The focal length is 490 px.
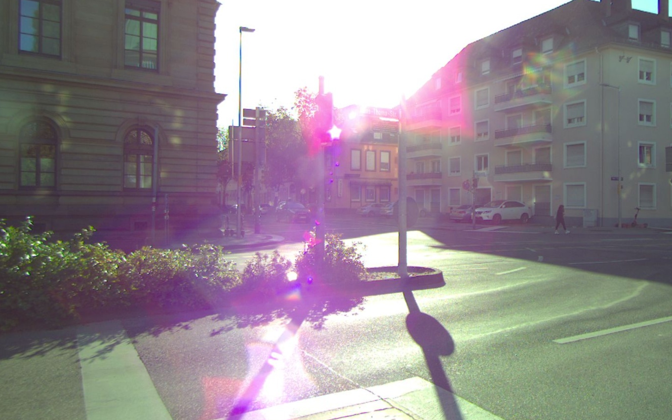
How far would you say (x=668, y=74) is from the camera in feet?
110

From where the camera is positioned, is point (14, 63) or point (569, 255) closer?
point (569, 255)

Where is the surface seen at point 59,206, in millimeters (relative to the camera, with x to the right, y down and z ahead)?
(-9841, -120, 17095)

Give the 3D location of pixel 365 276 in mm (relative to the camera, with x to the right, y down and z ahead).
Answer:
(494, 1077, 8294)

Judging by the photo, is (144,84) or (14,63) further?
(144,84)

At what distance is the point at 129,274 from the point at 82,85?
1386 centimetres

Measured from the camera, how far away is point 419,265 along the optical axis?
32.5 feet

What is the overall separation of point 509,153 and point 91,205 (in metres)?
30.9

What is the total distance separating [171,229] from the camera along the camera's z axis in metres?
19.2

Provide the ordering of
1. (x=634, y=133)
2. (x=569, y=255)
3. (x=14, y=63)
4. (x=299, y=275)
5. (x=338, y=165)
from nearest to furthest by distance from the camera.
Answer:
(x=299, y=275) < (x=569, y=255) < (x=14, y=63) < (x=634, y=133) < (x=338, y=165)

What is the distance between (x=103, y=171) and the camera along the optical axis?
708 inches

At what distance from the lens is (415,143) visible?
155 ft

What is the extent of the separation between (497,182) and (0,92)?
111ft

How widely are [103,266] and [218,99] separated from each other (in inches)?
595

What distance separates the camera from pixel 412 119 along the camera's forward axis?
155 ft

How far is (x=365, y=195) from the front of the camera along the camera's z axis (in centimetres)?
5775

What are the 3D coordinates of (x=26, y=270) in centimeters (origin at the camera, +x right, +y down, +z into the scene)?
(-378, 70, 587)

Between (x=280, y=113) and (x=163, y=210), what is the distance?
4006cm

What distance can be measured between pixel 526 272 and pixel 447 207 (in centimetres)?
2799

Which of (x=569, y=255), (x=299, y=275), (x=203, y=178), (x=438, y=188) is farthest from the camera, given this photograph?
(x=438, y=188)

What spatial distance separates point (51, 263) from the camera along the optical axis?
5953mm

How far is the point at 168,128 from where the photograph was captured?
63.0 ft

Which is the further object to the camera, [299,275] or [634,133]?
[634,133]
